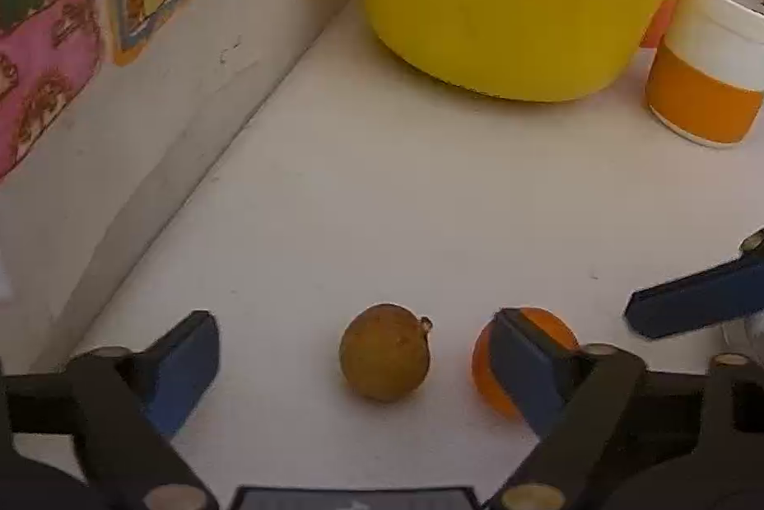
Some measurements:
Q1. distance from the small brown round fruit seen at (x=383, y=345) to the yellow bowl seen at (x=470, y=7) in millimeters?
A1. 174 millimetres

Q2. Check whether the width of the small brown round fruit seen at (x=383, y=345) is under 58 millimetres. Yes or no?
A2. Yes

Q3. Which object lies further away from the lens, the small brown round fruit seen at (x=383, y=345) or the yellow bowl seen at (x=470, y=7)?
A3. The yellow bowl

